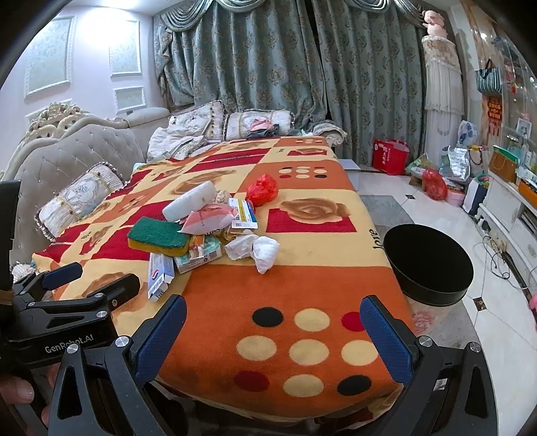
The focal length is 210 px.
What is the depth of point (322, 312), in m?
0.230
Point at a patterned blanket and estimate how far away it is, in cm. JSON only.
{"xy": [277, 345], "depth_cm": 20.1}
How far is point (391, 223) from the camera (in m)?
1.191
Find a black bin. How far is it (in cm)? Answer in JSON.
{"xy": [433, 270], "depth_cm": 35.9}
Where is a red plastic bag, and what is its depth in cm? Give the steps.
Position in the image: (263, 191)
Edges: (254, 183), (270, 201)
Size in the image = sqrt((270 - 254)^2 + (201 - 183)^2) = 24 px
True size ≈ 5.3 cm
Distance from the camera = focal length * true size / size in the image = 210 * 5.3 / 24 = 46.4 cm
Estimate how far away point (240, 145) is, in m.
1.076
